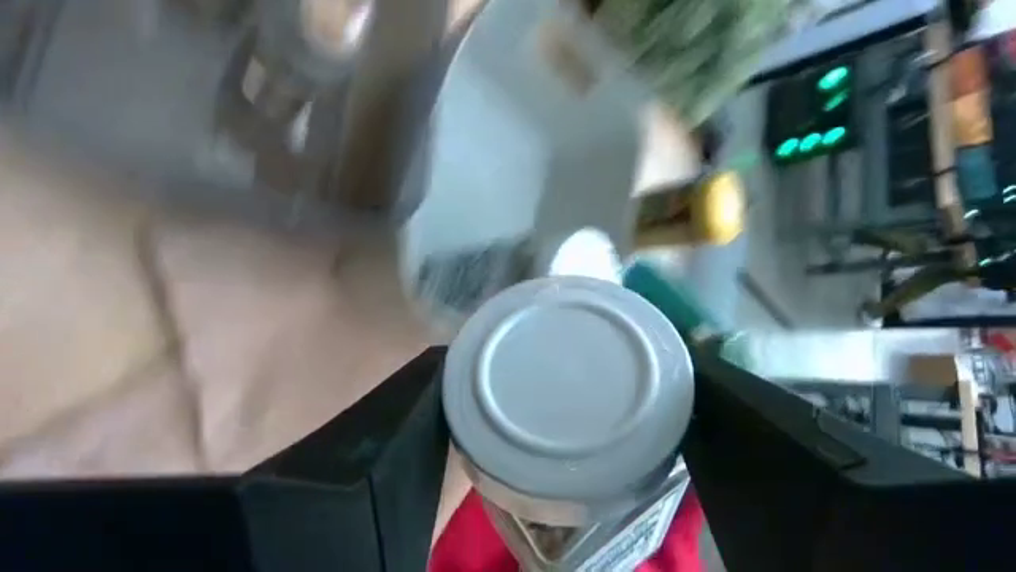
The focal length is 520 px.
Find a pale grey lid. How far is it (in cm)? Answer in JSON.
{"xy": [567, 378], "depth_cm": 9.0}
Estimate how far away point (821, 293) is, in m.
3.56
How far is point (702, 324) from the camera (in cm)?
39.6
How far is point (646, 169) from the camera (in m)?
0.49
